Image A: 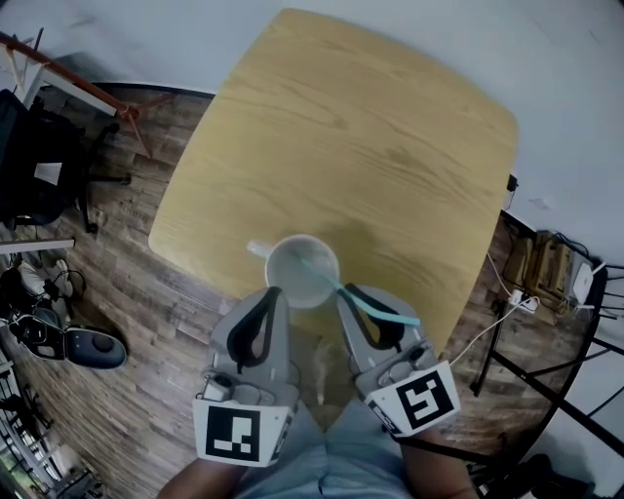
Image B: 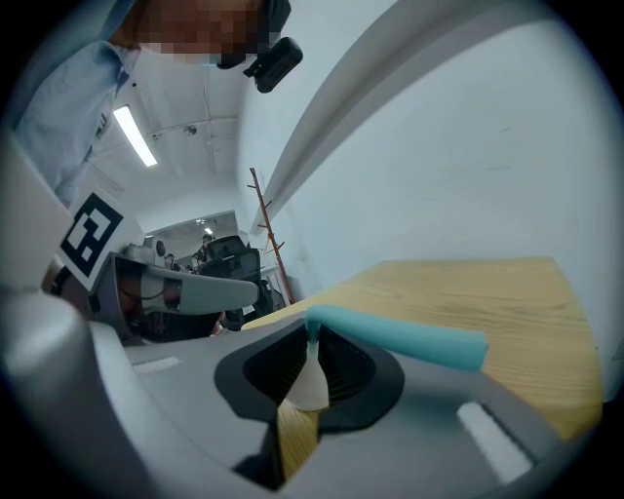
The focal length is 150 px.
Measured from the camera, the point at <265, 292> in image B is 1264 millimetres away.
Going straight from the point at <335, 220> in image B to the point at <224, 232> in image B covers 5154 millimetres.
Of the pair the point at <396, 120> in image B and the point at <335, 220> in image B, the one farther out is the point at <335, 220> in image B.
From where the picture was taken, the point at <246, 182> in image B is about 1909 millimetres away.
